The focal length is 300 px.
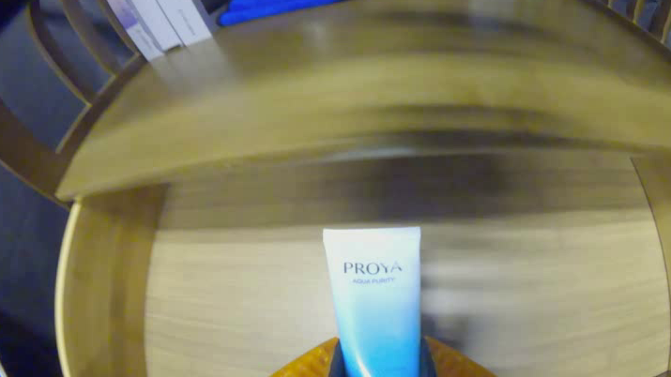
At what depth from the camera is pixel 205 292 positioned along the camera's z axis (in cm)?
24.3

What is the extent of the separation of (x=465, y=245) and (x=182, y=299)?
0.855 feet

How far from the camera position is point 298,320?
21.2 centimetres

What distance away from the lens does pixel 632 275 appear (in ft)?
0.501

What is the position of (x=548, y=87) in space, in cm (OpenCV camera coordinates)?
(10.3, -6.4, 11.7)

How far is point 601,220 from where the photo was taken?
192 mm

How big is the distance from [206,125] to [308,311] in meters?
0.168

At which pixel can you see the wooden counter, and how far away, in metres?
(397, 88), 0.131 metres

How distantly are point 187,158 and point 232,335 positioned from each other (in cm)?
17.3

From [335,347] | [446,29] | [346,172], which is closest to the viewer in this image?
[335,347]

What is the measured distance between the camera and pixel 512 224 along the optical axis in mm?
215

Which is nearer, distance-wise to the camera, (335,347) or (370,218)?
(335,347)

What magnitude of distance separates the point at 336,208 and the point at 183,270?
0.168 m

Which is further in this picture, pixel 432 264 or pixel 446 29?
pixel 432 264

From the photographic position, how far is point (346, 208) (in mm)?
262

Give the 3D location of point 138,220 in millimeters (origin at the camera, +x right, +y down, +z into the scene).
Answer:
(-217, 31, 274)

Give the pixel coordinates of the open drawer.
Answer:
[106, 294]

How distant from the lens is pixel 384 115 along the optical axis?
0.122m

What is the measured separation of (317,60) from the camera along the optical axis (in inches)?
6.36
